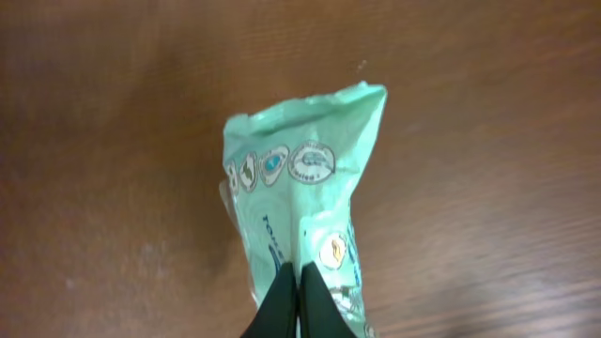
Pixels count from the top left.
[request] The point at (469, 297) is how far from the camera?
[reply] about 19.1 centimetres
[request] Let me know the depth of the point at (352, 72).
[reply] about 18.9 centimetres
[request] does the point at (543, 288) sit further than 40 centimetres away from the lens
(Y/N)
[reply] N
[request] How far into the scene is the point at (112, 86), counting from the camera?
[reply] about 18.2 centimetres
